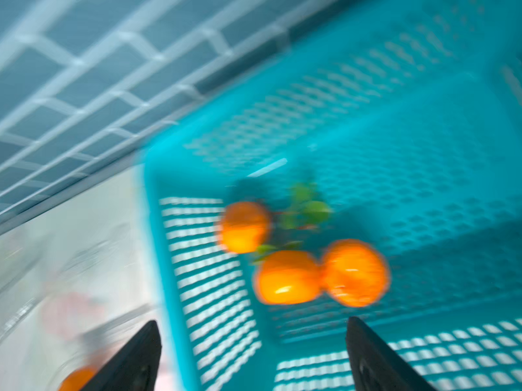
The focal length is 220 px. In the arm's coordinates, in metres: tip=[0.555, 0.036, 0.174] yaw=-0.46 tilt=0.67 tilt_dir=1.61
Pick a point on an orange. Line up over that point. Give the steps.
Orange: at (356, 273)
Going straight down, the gripper lands at: (291, 277)
Offset right in the picture ≈ 0.055 m
Offset up in the picture ≈ 0.005 m
Picture right, in the arm's axes = (cos(yaw), sin(yaw)) = (cos(-0.46), sin(-0.46)) = (0.896, -0.444)
Picture up, in the arm's axes = (-sin(yaw), cos(yaw)) = (0.444, 0.896)
Move = offset right × picture right + offset up × picture up = 0.055 × (0.896, -0.444) + 0.005 × (0.444, 0.896) = (0.052, -0.020) m
New position = tip + move = (0.555, 0.036) + (0.052, -0.020) = (0.607, 0.016) m
Distance to move = √(0.052² + (-0.020)²) = 0.056 m
Lined up to begin with (within 0.02 m)? 0.056 ≥ 0.02, so no
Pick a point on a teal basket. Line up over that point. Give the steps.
Teal basket: at (406, 109)
Going straight down, the gripper lands at: (291, 277)
Offset right in the picture ≈ 0.111 m
Offset up in the picture ≈ 0.157 m
Picture right, in the arm's axes = (cos(yaw), sin(yaw)) = (cos(-0.46), sin(-0.46)) = (0.896, -0.444)
Picture up, in the arm's axes = (-sin(yaw), cos(yaw)) = (0.444, 0.896)
Move = offset right × picture right + offset up × picture up = 0.111 × (0.896, -0.444) + 0.157 × (0.444, 0.896) = (0.169, 0.091) m
New position = tip + move = (0.555, 0.036) + (0.169, 0.091) = (0.724, 0.127) m
Distance to move = √(0.169² + 0.091²) = 0.192 m
Lined up to begin with (within 0.02 m)? 0.192 ≥ 0.02, so no
